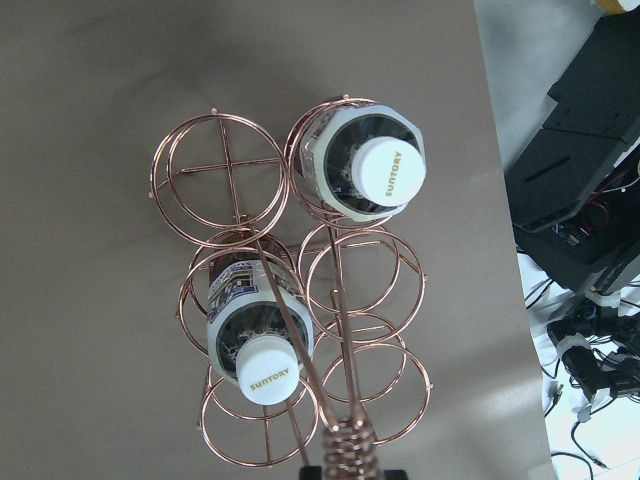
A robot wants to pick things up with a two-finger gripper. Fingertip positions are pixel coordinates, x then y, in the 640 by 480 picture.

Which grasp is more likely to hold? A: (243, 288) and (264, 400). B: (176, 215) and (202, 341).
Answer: A

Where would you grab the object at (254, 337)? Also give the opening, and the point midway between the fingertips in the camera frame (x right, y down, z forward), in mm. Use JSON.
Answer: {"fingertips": [[187, 425], [350, 391]], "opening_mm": 78, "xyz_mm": [-24, 79, 222]}

